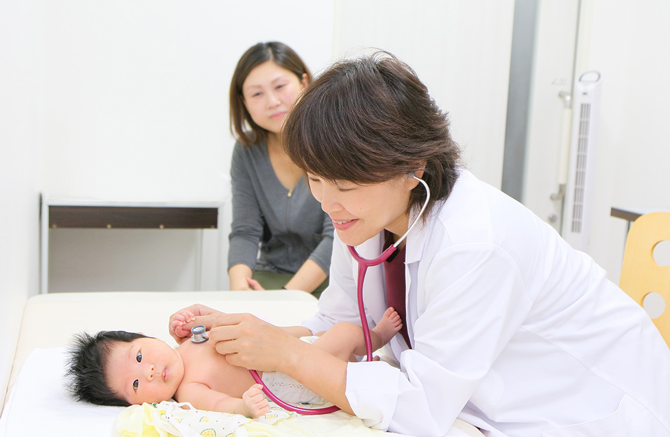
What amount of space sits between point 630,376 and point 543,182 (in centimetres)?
246

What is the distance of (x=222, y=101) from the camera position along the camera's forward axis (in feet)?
10.4

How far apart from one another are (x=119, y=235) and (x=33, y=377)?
2233 mm

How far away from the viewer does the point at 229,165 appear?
10.6 feet

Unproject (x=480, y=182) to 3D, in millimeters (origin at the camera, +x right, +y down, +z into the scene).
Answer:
(262, -66, 1026)

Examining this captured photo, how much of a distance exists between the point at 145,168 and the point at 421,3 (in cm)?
177

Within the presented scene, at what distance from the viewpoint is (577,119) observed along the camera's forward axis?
297 centimetres

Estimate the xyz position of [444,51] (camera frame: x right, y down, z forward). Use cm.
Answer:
(62, -94, 322)

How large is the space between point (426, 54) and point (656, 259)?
1.61 m

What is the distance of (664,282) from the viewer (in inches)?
48.1

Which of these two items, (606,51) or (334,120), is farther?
(606,51)

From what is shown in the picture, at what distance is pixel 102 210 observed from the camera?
8.71 feet

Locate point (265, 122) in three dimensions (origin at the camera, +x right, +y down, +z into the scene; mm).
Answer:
(-257, -358, 2120)

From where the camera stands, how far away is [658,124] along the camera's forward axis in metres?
2.88

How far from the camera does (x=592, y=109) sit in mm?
2935

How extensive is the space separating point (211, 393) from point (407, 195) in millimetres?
490

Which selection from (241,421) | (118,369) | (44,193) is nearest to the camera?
(241,421)

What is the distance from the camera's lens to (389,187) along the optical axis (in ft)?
3.03

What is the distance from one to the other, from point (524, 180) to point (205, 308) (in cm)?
253

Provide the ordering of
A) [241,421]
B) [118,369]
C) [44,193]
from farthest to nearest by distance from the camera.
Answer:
[44,193] → [118,369] → [241,421]

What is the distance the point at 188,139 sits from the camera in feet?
10.3

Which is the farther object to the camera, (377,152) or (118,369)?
(118,369)

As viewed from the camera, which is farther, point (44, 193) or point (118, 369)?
point (44, 193)
